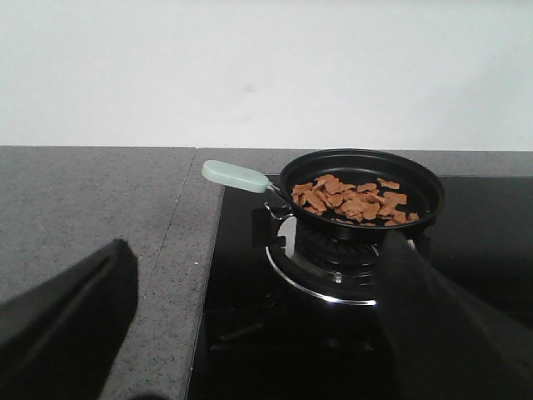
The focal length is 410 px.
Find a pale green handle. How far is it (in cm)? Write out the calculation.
Position in the image: (236, 176)
Opposite edges: (202, 168), (269, 185)
Apparent span = √((269 - 202)² + (185 - 168)²) = 69 px
Physical span ≈ 6.7 cm
Depth = focal length · physical span / apparent span = 410 · 6.7 / 69 = 39.8 cm
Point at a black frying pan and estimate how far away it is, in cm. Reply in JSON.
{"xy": [421, 188], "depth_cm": 43.0}
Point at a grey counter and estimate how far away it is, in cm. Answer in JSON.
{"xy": [83, 207], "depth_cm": 54.1}
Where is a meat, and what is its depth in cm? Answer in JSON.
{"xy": [355, 198], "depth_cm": 42.2}
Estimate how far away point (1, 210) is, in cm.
53.3
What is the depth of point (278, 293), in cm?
40.2
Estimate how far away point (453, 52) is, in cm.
62.5
